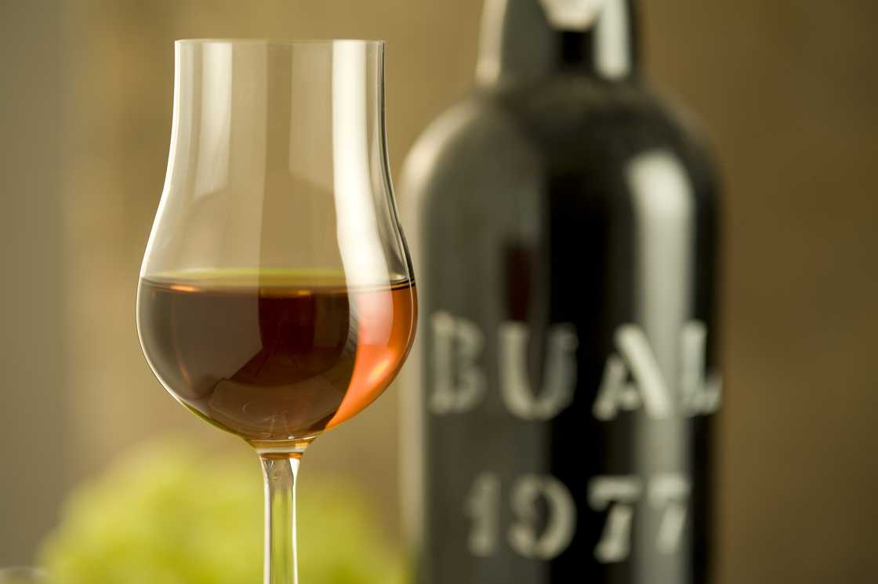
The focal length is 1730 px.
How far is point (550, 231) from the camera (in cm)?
48.8
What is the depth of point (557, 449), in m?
0.498
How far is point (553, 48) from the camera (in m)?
0.504
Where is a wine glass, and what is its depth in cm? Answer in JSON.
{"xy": [277, 250], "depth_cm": 38.0}
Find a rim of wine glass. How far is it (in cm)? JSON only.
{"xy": [281, 41], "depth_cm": 37.7}
